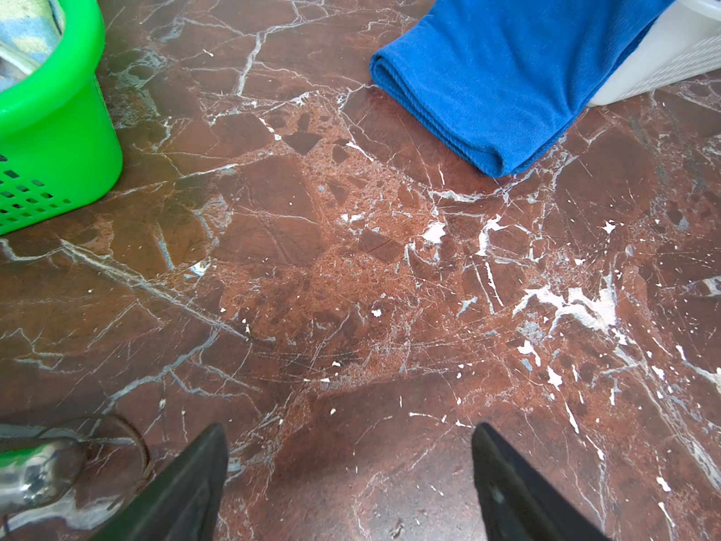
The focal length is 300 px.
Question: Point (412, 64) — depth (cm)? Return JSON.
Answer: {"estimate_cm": 28.3}

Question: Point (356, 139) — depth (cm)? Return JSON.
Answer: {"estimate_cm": 26.3}

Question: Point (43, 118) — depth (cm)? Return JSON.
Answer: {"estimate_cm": 13.8}

